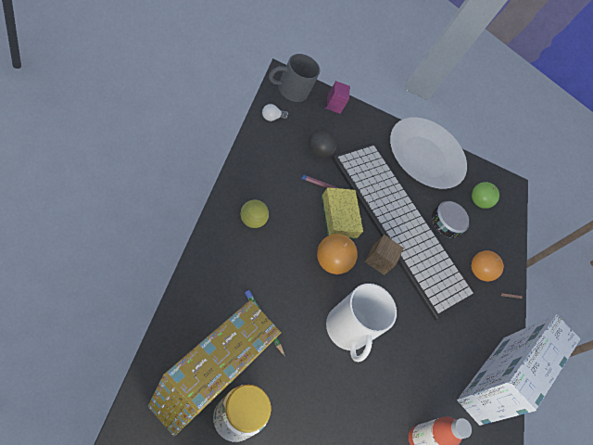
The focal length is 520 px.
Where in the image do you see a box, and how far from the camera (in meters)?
(520, 372), 0.924 meters

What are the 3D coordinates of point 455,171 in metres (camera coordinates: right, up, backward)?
(0.404, 0.131, -1.334)

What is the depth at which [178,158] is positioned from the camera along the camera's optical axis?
6.114 feet

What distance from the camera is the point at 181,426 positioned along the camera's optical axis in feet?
2.505

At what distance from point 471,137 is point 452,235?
1376mm

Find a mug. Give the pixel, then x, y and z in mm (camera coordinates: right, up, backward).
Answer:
(368, 311), at (142, -176, -1036)

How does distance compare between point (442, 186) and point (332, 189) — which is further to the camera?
point (442, 186)

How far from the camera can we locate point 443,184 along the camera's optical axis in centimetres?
128.7

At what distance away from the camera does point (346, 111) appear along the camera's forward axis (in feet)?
4.350

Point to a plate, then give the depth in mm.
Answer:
[428,153], 1346 mm

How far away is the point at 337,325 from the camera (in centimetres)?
97.6

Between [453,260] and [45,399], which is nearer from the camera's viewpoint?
[453,260]

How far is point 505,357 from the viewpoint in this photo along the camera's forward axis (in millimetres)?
1032

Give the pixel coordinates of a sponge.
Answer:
[342,212]

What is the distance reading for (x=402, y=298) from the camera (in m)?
1.110

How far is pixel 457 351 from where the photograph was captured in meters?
1.092

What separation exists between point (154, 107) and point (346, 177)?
1021 mm

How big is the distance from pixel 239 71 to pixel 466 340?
1.490 meters

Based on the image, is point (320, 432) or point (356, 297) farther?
point (356, 297)

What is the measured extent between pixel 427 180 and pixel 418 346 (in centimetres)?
42.5

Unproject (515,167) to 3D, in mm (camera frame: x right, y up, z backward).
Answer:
(1025, 258, -2455)
